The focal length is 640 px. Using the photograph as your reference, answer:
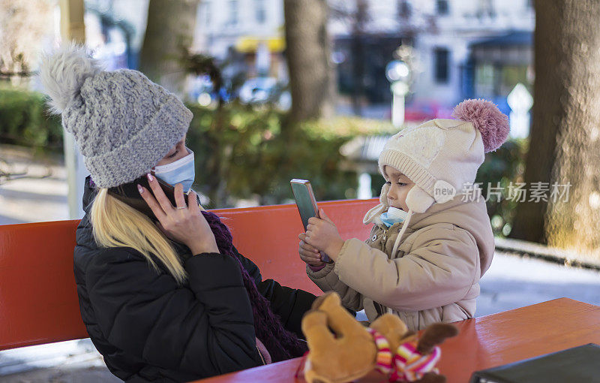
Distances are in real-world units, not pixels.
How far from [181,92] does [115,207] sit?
5.84m

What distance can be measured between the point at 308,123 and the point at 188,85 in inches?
69.6

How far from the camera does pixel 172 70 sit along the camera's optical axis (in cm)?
945

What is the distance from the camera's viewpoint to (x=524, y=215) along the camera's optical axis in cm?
661

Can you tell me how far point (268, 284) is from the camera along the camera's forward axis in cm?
261

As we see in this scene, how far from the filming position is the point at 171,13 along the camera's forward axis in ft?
36.2

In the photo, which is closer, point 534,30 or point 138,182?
point 138,182

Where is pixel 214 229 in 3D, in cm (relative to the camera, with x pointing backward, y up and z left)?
(-224, -13, 30)

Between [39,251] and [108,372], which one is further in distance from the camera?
[108,372]

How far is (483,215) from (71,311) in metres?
1.57

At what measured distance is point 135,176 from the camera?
198cm

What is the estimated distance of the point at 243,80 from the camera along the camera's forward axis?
6406 mm

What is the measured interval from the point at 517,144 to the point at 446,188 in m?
5.47

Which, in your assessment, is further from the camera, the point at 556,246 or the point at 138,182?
the point at 556,246

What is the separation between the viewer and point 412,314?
2.06 m

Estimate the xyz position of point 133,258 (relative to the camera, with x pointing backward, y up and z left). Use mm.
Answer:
(-1919, -201, 499)

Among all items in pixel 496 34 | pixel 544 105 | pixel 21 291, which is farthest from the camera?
pixel 496 34

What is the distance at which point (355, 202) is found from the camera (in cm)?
321

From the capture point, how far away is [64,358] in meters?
3.71

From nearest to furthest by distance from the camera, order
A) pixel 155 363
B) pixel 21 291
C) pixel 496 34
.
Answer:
pixel 155 363 < pixel 21 291 < pixel 496 34

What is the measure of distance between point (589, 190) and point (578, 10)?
5.55 ft

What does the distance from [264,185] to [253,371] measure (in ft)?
18.5

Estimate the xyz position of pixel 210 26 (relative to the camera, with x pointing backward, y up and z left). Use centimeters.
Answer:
(-4062, 1042, 567)
